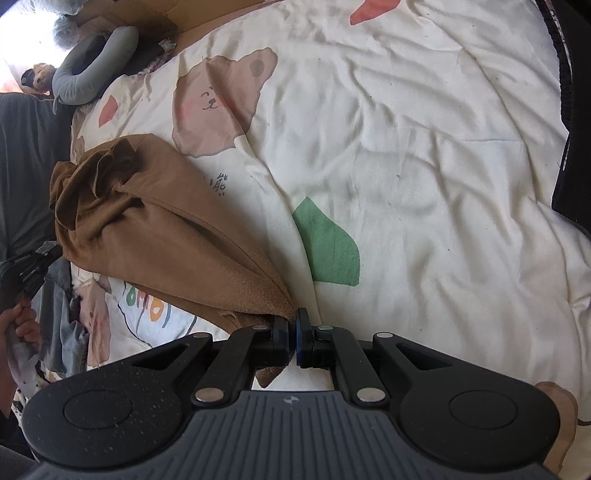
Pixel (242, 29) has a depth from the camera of 314 mm.
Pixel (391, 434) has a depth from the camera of 43 mm.
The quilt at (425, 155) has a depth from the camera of 169 mm.
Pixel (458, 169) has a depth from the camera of 155 mm.
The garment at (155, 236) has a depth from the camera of 205 mm.
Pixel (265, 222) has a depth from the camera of 228 mm.
